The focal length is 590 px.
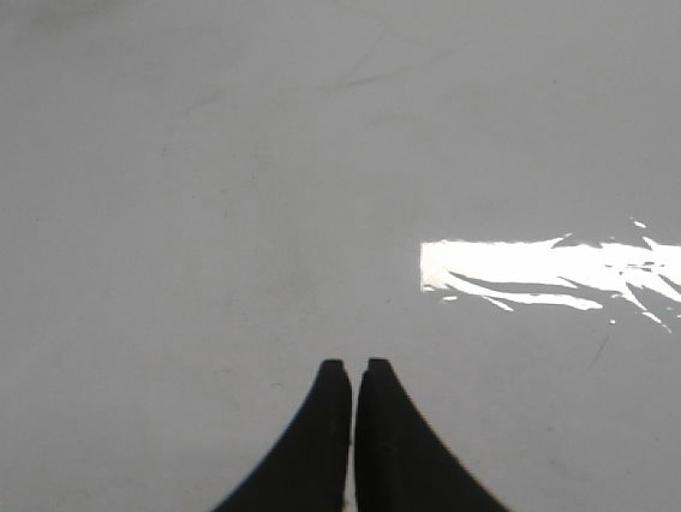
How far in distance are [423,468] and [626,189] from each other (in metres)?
0.24

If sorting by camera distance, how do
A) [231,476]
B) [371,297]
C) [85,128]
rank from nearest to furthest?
[231,476], [371,297], [85,128]

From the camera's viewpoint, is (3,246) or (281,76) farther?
(281,76)

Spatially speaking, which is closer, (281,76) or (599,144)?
(599,144)

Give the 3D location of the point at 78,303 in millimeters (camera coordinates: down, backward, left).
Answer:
(21, -271, 117)

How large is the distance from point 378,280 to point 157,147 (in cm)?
13.5

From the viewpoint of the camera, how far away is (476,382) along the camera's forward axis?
24.5cm

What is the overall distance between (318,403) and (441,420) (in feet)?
0.52

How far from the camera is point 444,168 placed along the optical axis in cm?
28.8

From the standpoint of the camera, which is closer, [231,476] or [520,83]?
[231,476]

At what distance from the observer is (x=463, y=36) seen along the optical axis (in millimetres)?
326

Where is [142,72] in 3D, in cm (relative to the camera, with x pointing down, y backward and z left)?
(-10.1, -32.9, 10.9)

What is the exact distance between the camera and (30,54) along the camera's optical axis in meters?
0.34

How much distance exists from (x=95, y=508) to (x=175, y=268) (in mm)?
101

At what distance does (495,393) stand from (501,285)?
0.05 m

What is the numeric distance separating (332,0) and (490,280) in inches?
7.69

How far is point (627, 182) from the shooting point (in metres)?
0.28

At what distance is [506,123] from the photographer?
0.974ft

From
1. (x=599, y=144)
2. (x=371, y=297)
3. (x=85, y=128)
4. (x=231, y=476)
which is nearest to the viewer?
(x=231, y=476)

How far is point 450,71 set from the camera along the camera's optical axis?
1.033 ft

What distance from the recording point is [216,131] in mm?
307

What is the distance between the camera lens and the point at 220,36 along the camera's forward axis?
338mm

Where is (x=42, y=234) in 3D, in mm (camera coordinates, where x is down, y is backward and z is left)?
(-10, -287, 141)
